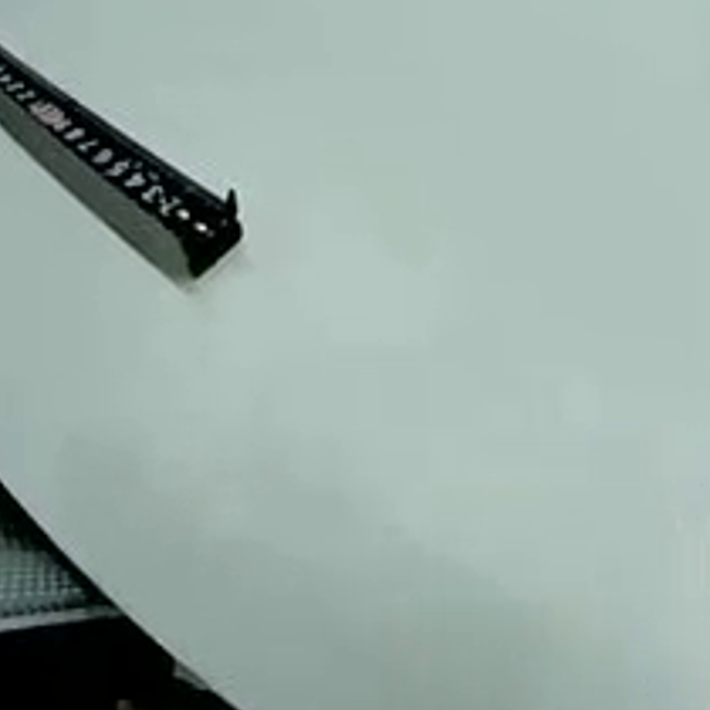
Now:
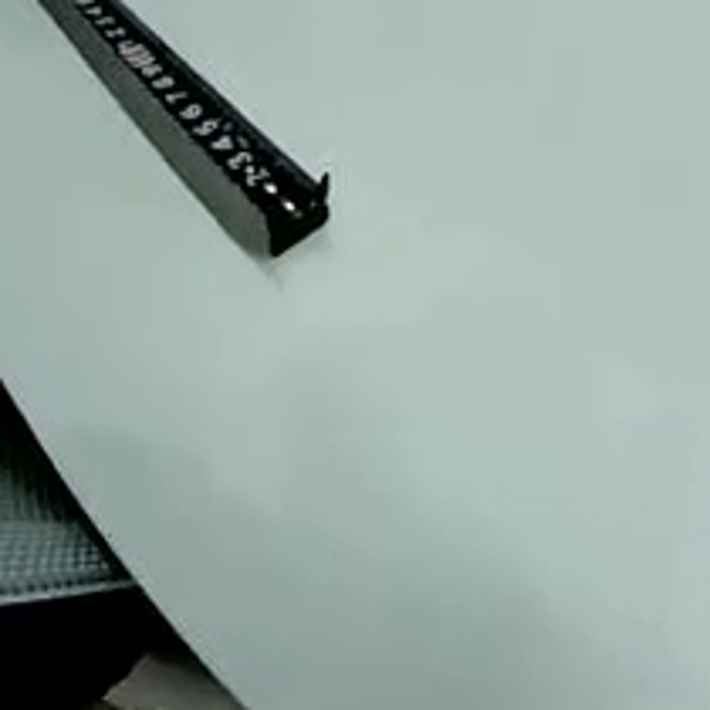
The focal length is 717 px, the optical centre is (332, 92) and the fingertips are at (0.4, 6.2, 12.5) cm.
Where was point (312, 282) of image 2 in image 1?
[235, 299]
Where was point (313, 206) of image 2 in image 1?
[224, 224]
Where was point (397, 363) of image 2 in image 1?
[326, 364]
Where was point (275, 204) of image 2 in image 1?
[189, 228]
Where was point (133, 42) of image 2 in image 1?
[43, 101]
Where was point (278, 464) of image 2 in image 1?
[226, 472]
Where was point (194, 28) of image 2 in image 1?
[101, 85]
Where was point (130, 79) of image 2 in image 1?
[43, 135]
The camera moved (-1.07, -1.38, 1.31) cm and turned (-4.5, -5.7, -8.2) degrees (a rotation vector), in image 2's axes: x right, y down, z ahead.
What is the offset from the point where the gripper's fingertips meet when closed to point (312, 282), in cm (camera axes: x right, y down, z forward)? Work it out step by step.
In image 1: (235, 299)
Lens distortion: small
With the camera's turn undone = (235, 299) rotated by (4.5, 5.7, 8.2) degrees = (284, 227)
Shift in y = 227 − 282 = -55 px
Pixels from centre = 227 − 92 = 135 px
Depth = (focal length × move down − pixels from centre × move ahead) ÷ shift = (717 × (-1.38) − 135 × 1.31) ÷ (-55) = (-989.46 − 176.85) ÷ (-55) = -1166.31 ÷ (-55) = 21.2 cm
Right of the camera ≈ -0.6 cm
Down from the camera ≈ 5.8 cm
Offset = (right, down, depth) − fingertips = (-0.6, 5.8, 21.2) − (0.4, 6.2, 12.5) = (-1.0, -0.4, 8.7) cm
If I closed now, would that point be between the fingertips? no
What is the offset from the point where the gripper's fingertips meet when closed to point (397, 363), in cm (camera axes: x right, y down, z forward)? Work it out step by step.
In image 1: (326, 364)
Lens distortion: significant, but it mostly cancels in the depth
With the camera's turn undone = (326, 364) rotated by (4.5, 5.7, 8.2) degrees = (363, 303)
Shift in y = 303 − 363 = -60 px
Pixels from centre = 303 − 92 = 211 px
Depth = (focal length × move down − pixels from centre × move ahead) ÷ shift = (717 × (-1.38) − 211 × 1.31) ÷ (-60) = (-989.46 − 276.41) ÷ (-60) = -1265.87 ÷ (-60) = 21.1 cm
Right of the camera ≈ 2.0 cm
Down from the camera ≈ 8.4 cm
Offset = (right, down, depth) − fingertips = (2.0, 8.4, 21.1) − (0.4, 6.2, 12.5) = (1.6, 2.2, 8.6) cm
If I closed now, would that point be between the fingertips? no
